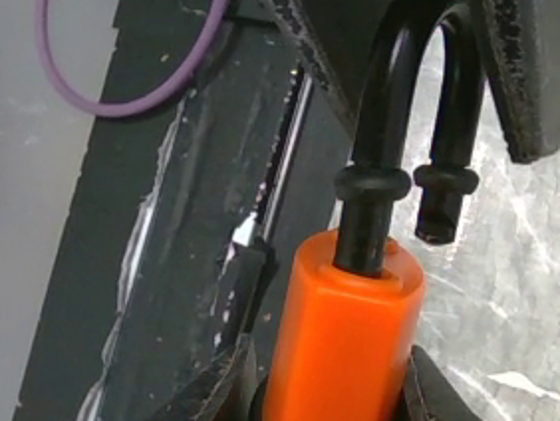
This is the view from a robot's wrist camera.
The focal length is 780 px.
### What's the camera's distance to point [34, 40] in centimetres? Leave out the unit.
50.6

### What's the camera's distance to point [441, 235] in centimetres? Leave out the unit.
11.9

### What's the camera's distance to point [233, 88] in centimetres? Leave out the unit.
44.6

### What's the camera's distance to point [185, 294] in centimetres? Leave out the unit.
43.6

### What's the camera's distance to point [324, 211] in centimetres? Leave out the unit.
42.0

### What's the camera's distance to point [10, 6] in centimetres? Leave out the unit.
51.9

### Depth to point [181, 60], please. Give it in centimetres. Leave out the unit.
45.9

